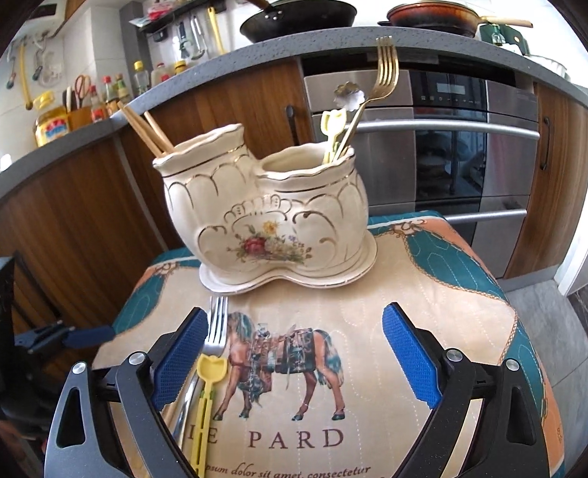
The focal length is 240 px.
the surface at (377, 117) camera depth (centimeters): 38.3
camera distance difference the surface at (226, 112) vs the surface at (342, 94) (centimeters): 22.5
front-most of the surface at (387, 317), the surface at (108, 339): surface at (387, 317)
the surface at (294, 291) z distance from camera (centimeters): 22.1
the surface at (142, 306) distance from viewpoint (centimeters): 24.0
